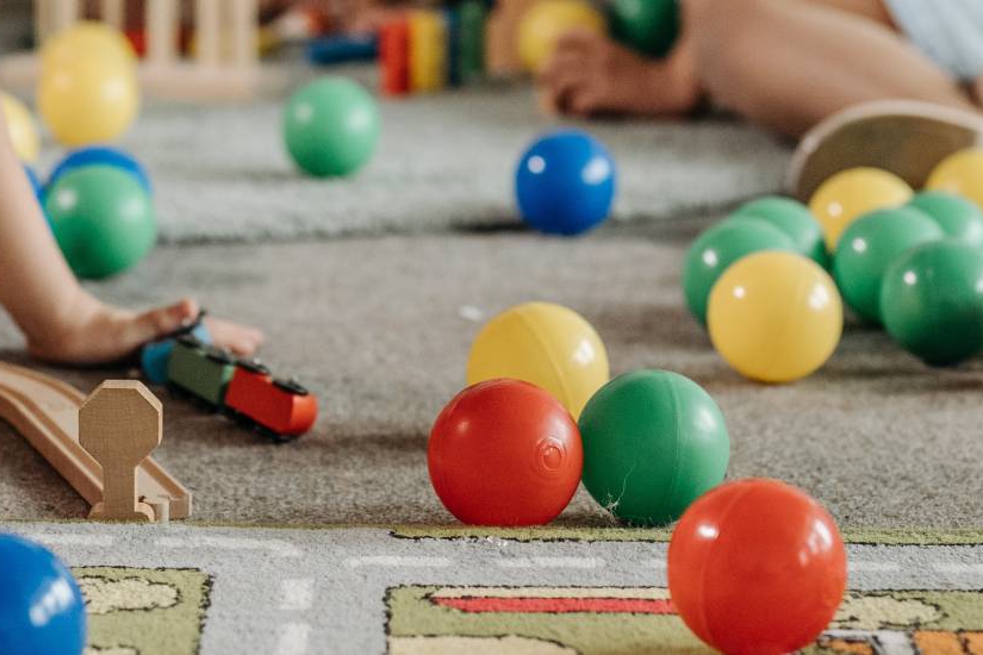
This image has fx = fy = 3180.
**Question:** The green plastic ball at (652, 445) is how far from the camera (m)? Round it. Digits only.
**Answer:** 1.3

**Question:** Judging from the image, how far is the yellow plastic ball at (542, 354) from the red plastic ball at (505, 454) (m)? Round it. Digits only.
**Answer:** 0.2

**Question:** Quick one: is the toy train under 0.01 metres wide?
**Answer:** no

